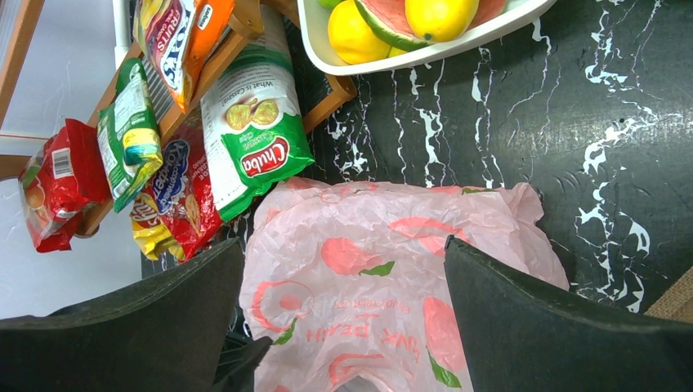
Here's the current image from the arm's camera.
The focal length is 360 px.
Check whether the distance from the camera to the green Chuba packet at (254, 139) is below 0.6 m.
Yes
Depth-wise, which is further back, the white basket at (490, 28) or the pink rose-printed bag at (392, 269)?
The pink rose-printed bag
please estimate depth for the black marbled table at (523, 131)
About 0.340 m
